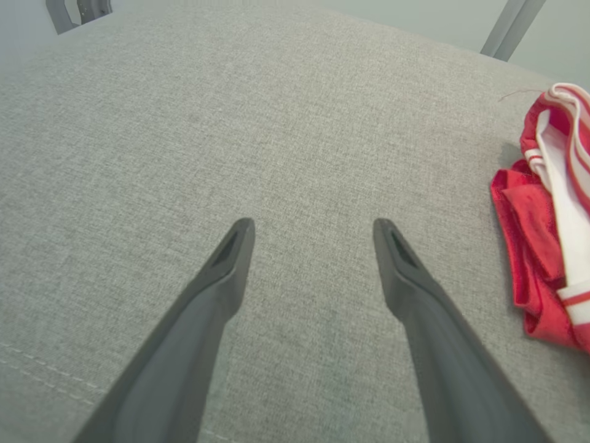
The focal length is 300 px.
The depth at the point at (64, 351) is 12.4 cm.
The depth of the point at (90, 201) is 15.8 cm.
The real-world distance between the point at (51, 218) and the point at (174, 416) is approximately 14.3 cm.
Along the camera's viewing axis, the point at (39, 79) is 21.2 cm out.
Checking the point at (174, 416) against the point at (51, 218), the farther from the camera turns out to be the point at (51, 218).
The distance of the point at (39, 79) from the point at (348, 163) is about 23.2 cm.
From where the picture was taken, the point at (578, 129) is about 16.5 cm away.
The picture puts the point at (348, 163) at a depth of 18.7 cm.
